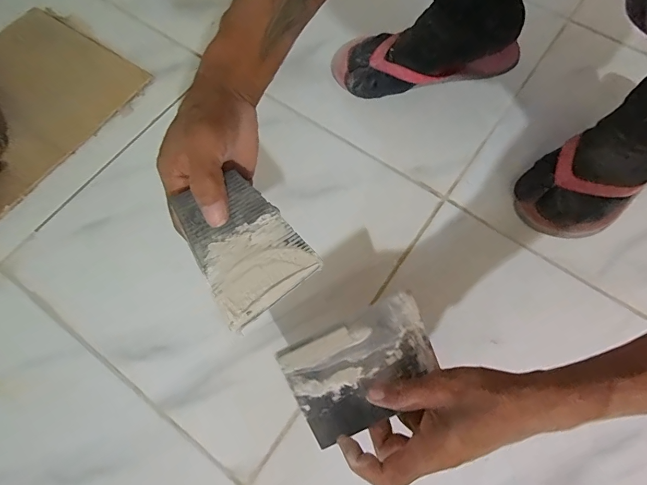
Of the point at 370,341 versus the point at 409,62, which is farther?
the point at 409,62

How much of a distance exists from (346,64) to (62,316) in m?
0.506

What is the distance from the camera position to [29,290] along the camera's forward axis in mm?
463

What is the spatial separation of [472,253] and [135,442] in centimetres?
43.7

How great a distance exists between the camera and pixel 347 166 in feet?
1.745

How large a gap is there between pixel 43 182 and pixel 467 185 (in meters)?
0.570

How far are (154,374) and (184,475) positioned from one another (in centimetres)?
10.9

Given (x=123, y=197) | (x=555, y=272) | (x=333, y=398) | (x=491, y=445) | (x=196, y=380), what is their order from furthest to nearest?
(x=123, y=197) > (x=555, y=272) > (x=196, y=380) > (x=333, y=398) > (x=491, y=445)

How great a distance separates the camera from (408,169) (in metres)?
0.528

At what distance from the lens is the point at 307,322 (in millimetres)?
448

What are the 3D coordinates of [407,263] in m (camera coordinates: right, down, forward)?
(0.104, 0.026, 0.471)

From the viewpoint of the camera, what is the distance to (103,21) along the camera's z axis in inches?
24.50

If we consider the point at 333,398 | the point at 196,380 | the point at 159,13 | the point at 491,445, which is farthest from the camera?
the point at 159,13

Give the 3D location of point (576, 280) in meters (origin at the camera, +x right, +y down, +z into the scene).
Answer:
(0.305, 0.046, 0.463)

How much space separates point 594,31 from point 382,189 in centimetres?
45.0

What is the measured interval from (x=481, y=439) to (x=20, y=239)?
57.2cm

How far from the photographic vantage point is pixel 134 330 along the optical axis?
1.473ft

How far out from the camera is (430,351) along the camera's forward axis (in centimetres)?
33.9

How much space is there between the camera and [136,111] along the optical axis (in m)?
0.562

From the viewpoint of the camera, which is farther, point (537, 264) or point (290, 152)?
point (290, 152)

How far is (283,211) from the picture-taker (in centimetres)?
49.9

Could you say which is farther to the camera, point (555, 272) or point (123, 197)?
point (123, 197)

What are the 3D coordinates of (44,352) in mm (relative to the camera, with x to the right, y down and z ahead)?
(-319, 125, 438)
